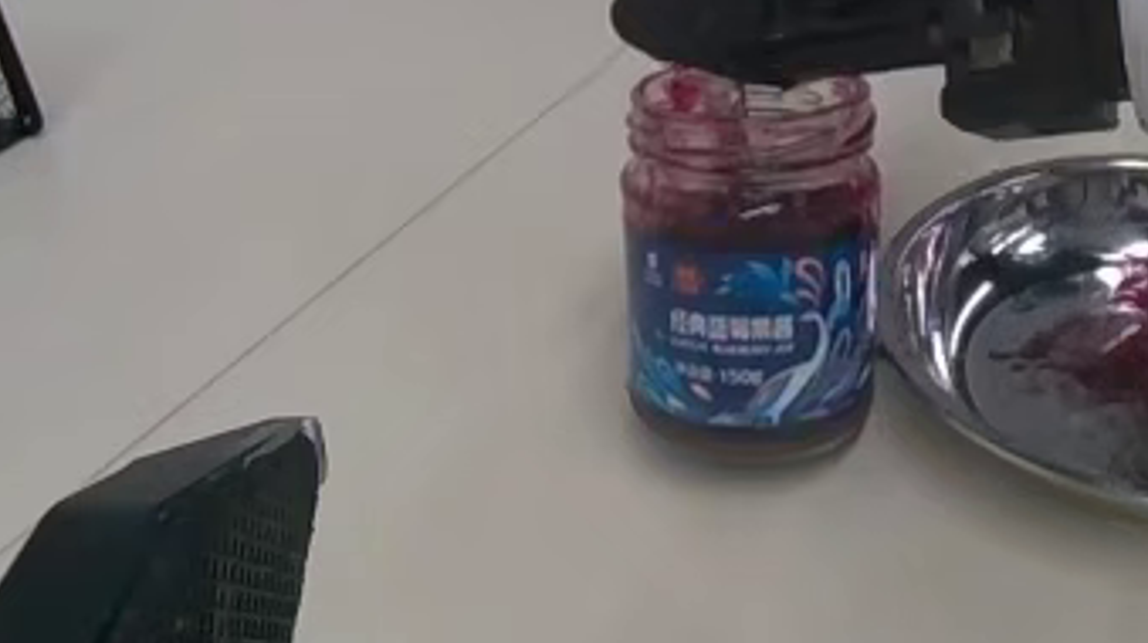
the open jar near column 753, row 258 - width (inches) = 2.1
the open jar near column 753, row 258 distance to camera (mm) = 277
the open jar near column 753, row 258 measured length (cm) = 8.2
